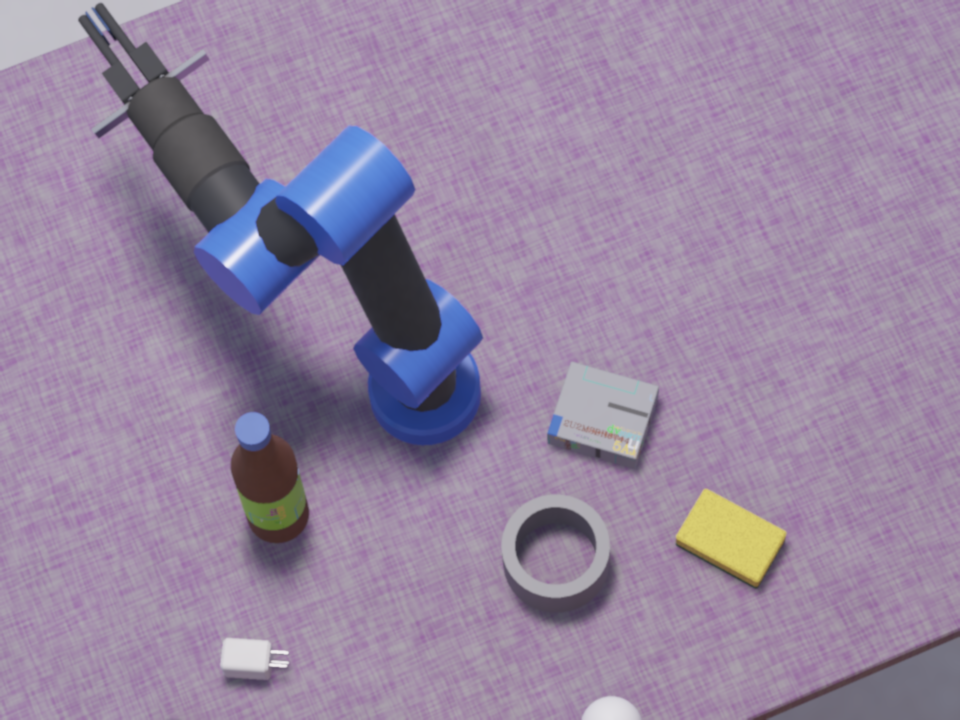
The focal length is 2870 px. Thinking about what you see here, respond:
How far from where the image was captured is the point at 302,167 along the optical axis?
9.433 ft

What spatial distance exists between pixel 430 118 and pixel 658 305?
0.306 metres

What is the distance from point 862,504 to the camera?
8.931ft

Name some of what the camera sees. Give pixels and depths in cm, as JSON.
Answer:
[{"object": "plug", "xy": [249, 659], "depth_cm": 265.2}]

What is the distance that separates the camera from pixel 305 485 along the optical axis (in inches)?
108.20

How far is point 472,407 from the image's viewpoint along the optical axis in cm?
273.9

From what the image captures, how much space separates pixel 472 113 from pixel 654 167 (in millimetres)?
192

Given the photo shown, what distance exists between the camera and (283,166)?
2.876 m

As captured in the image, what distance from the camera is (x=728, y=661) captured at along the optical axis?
2.669 meters

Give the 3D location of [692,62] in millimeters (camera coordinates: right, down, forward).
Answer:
(215, -301, 2905)

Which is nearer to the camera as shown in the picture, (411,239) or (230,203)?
(230,203)

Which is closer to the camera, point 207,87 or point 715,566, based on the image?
point 715,566

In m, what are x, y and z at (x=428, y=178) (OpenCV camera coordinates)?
(-0.051, -0.181, 2.866)

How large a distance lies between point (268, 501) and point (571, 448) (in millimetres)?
312

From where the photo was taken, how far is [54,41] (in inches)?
155.57

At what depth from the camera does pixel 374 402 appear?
107.95 inches

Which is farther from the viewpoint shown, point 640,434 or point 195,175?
point 640,434

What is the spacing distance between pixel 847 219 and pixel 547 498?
429 mm
